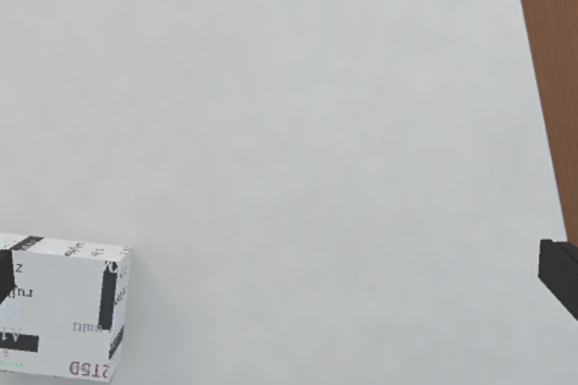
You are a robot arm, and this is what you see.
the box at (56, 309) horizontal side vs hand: left
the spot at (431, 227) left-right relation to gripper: right
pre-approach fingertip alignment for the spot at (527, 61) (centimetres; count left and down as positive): -15.2, -0.5
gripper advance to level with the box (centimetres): 22.4
